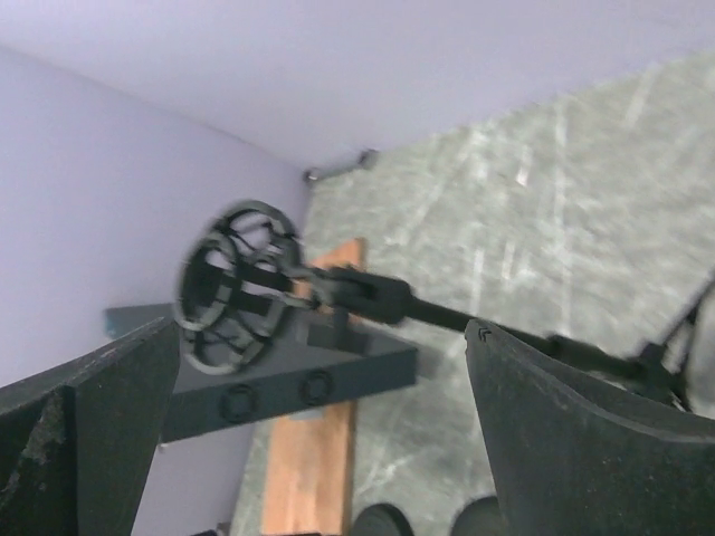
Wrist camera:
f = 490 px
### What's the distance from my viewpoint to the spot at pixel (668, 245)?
38.8 centimeters

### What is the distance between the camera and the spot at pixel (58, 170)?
75.1 centimeters

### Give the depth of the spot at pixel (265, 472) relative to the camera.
81.7 centimeters

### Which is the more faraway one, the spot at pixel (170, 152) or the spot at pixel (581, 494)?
the spot at pixel (170, 152)

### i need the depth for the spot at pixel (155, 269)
83.4 centimeters

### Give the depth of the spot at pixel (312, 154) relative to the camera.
89.9 centimeters

